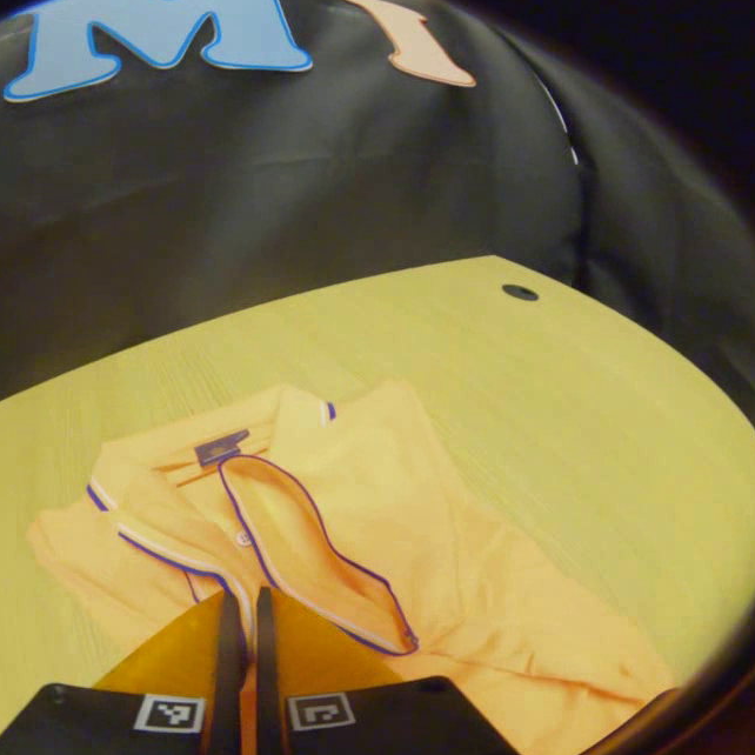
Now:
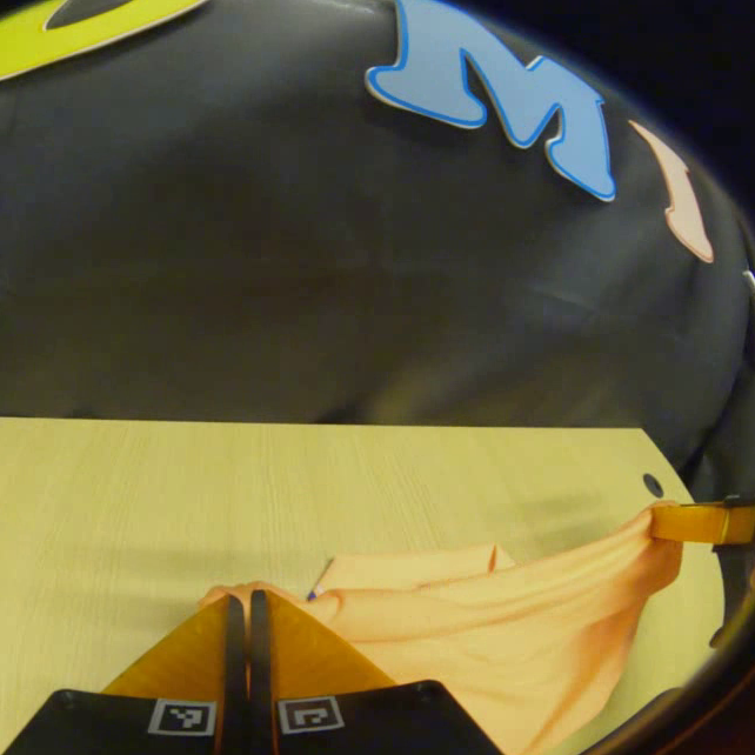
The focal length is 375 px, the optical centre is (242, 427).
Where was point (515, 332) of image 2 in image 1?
[248, 203]
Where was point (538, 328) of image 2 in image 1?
[274, 191]
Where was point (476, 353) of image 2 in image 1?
[218, 237]
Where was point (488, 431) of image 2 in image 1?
[289, 305]
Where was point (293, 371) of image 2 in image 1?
[56, 320]
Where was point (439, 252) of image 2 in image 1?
[122, 173]
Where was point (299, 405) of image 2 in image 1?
[80, 347]
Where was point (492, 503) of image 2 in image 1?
[293, 359]
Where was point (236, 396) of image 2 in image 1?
[27, 361]
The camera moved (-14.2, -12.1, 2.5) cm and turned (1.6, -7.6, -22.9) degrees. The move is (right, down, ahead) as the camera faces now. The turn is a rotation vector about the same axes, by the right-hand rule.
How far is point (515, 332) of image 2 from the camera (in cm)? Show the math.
Match in image 1: (248, 203)
Lens distortion: too large to triangulate
Depth by eye ≈ 32.5 cm
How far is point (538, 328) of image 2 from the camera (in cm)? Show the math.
Match in image 1: (274, 191)
Lens distortion: too large to triangulate
Depth by eye ≈ 31.8 cm
